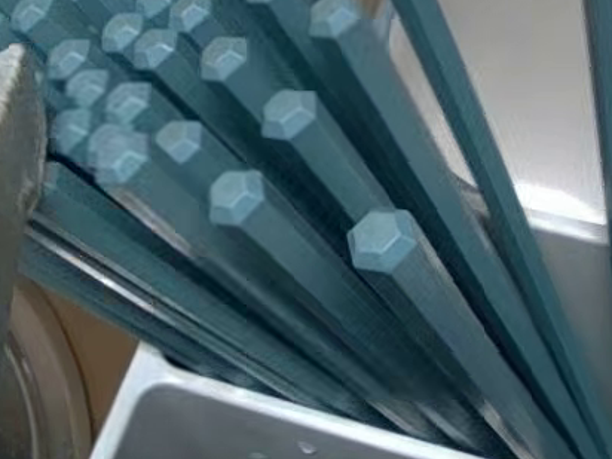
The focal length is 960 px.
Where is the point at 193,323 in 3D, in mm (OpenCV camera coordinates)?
(-18, 15, 156)

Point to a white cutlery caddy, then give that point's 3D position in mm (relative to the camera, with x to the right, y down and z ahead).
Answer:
(312,438), at (1, 38, 179)

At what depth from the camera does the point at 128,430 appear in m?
0.180

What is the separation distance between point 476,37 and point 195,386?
13.9 cm

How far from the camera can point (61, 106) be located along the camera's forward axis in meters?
0.131

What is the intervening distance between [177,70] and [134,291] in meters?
0.040

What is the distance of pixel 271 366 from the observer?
166mm

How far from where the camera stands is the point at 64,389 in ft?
1.070

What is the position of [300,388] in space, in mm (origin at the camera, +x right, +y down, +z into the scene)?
(-1, 28, 174)

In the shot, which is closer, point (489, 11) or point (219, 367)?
point (219, 367)

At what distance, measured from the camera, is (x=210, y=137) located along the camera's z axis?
113 millimetres

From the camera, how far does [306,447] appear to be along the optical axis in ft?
0.596

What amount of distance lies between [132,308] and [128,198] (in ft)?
0.144

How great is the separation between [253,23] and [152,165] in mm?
34

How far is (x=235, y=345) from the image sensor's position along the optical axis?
6.27 inches

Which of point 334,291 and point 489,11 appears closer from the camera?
point 334,291

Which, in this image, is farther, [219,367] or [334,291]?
[219,367]

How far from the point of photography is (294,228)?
0.114 m
